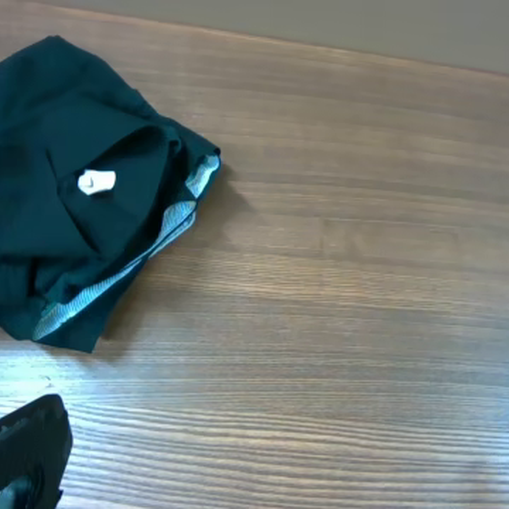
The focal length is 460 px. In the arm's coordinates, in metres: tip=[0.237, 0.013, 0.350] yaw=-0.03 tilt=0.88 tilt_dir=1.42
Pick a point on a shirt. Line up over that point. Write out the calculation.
Shirt: at (27, 200)
Spot straight below the gripper: (234, 450)
Gap right in the image: about -0.179 m
Gap up in the image: about 0.177 m
Image right, in the arm's axes = (cos(yaw), sin(yaw)) = (cos(-0.03), sin(-0.03)) = (1.000, -0.030)
Image up, in the arm's axes = (-sin(yaw), cos(yaw)) = (0.030, 1.000)
Move = gap right * image right + gap up * image up = -0.179 * (1.000, -0.030) + 0.177 * (0.030, 1.000) = (-0.174, 0.182) m
New position = tip + move = (0.237, 0.013) + (-0.174, 0.182) = (0.063, 0.195) m
Length of the move = sqrt((-0.174)^2 + 0.182^2) = 0.252 m
Already lined up (within 0.02 m)? 0.252 >= 0.02, so no
